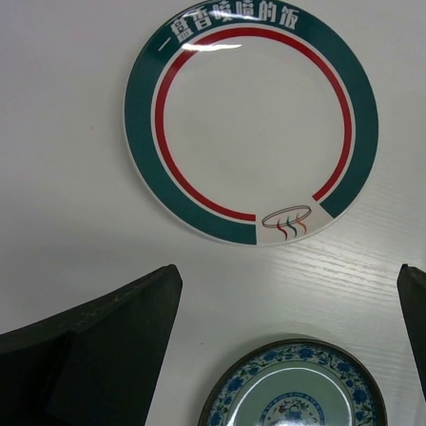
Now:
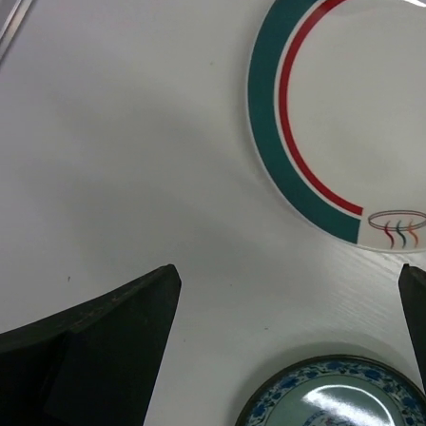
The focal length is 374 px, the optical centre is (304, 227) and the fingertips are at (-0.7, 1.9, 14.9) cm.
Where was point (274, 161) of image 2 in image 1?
[168, 195]
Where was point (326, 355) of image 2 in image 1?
[260, 347]
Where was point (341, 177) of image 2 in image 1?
[229, 195]
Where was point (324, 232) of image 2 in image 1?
[227, 242]
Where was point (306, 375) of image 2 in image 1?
[249, 372]
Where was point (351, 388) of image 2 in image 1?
[292, 369]
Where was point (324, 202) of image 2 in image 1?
[221, 218]
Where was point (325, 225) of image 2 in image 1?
[227, 237]
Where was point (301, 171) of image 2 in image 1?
[195, 198]
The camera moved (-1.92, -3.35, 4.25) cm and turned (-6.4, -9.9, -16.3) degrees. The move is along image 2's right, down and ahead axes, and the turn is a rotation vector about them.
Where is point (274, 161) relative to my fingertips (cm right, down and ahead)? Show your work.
In image 1: (168, 195)
Lens distortion: small
With the camera's turn undone = (168, 195) rotated by (6.4, 9.9, 16.3) degrees = (254, 128)
Shift in y = 128 − 161 = -33 px
Pixels from centre = 128 − 227 = -99 px
Depth = (focal length × move down − pixels from centre × move ahead) / shift = (374 × (-3.35) − (-99) × 4.25) / (-33) = (-1252.9 − (-420.75)) / (-33) = -832.15 / (-33) = 25.2 cm
Right of the camera = (x − centre x) × depth / focal length = (274 − 304) × 25.2 / 374 = -2.0 cm
Down from the camera = (y − centre y) × depth / focal length = (161 − 227) × 25.2 / 374 = -4.4 cm
From the fingertips = (right, down, depth) − fingertips = (-2.0, -4.4, 25.2) − (-0.7, 1.9, 14.9) = (-1.3, -6.3, 10.3) cm
Is that point where the fingertips would close? no
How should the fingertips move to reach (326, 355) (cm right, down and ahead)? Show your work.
In image 1: (260, 347)
Lens distortion: small
With the camera's turn undone = (260, 347) rotated by (6.4, 9.9, 16.3) degrees = (299, 294)
Shift in y = 294 − 355 = -61 px
Pixels from centre = 294 − 227 = 67 px
Depth = (focal length × move down − pixels from centre × move ahead) / shift = (374 × (-3.35) − 67 × 4.25) / (-61) = (-1252.9 − 284.75) / (-61) = -1537.65 / (-61) = 25.2 cm
Right of the camera = (x − centre x) × depth / focal length = (326 − 304) × 25.2 / 374 = 1.5 cm
Down from the camera = (y − centre y) × depth / focal length = (355 − 227) × 25.2 / 374 = 8.6 cm
From the fingertips = (right, down, depth) − fingertips = (1.5, 8.6, 25.2) − (-0.7, 1.9, 14.9) = (2.2, 6.7, 10.3) cm
Is that point where the fingertips would close? no
